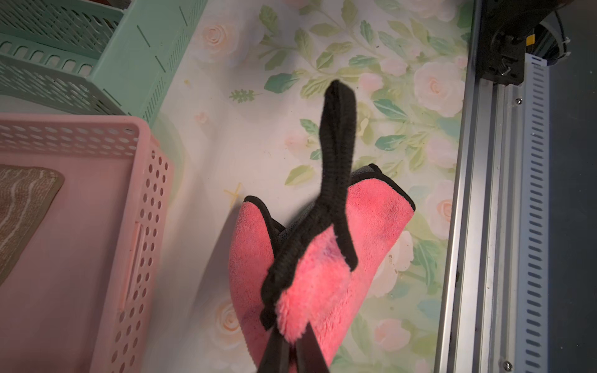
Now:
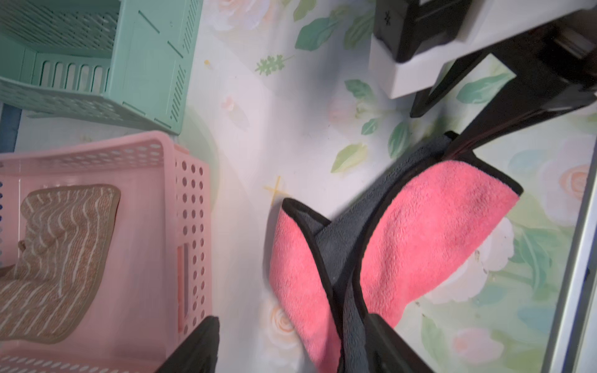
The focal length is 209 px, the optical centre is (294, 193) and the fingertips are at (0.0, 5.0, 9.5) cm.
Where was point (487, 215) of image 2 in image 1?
[396, 220]
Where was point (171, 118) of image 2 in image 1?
[143, 117]
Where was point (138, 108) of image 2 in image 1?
[116, 99]
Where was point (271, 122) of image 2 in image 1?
[238, 139]
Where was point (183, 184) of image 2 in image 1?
[149, 170]
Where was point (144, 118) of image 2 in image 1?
[117, 110]
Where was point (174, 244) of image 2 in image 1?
[132, 220]
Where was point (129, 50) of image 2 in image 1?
[121, 50]
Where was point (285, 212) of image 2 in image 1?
[249, 201]
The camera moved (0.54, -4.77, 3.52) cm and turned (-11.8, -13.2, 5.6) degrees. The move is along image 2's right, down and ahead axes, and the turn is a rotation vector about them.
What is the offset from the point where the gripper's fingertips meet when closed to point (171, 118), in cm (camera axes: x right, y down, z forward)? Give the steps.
Same point in image 1: (143, 117)
Lens distortion: small
Corrected for the turn = (143, 117) rotated by (11.8, 13.2, -5.6) degrees = (189, 91)
Shift in y = 91 - 118 = -27 px
Pixels from centre = 91 - 193 = -102 px
Depth = (focal length * move down - pixels from centre * move ahead) / shift = (209 * (-4.77) - (-102) * 3.52) / (-27) = (-996.93 - (-359.04)) / (-27) = -637.89 / (-27) = 23.6 cm
Right of the camera: about -13.9 cm
Down from the camera: about -8.0 cm
Offset = (right, down, depth) - fingertips = (-13.9, -8.0, 23.6) - (0.0, 5.0, 9.5) = (-13.9, -13.0, 14.1) cm
Is that point where the fingertips would close? no
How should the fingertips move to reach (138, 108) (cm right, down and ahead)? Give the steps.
Same point in image 1: (116, 99)
Lens distortion: small
Corrected for the turn = (116, 99) rotated by (11.8, 13.2, -5.6) degrees = (164, 78)
Shift in y = 78 - 108 = -30 px
Pixels from centre = 78 - 193 = -115 px
Depth = (focal length * move down - pixels from centre * move ahead) / shift = (209 * (-4.77) - (-115) * 3.52) / (-30) = (-996.93 - (-404.8)) / (-30) = -592.13 / (-30) = 19.7 cm
Right of the camera: about -14.7 cm
Down from the camera: about -7.6 cm
Offset = (right, down, depth) - fingertips = (-14.7, -7.6, 19.7) - (0.0, 5.0, 9.5) = (-14.7, -12.6, 10.2) cm
Is that point where the fingertips would close? no
